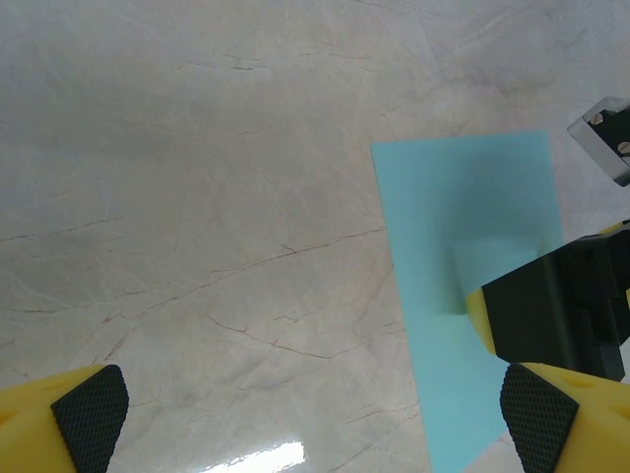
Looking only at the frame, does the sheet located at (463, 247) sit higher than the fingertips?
yes
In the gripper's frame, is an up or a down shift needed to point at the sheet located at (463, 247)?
down
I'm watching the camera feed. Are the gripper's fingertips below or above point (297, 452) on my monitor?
above
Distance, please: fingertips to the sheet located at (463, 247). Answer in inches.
6.8 in
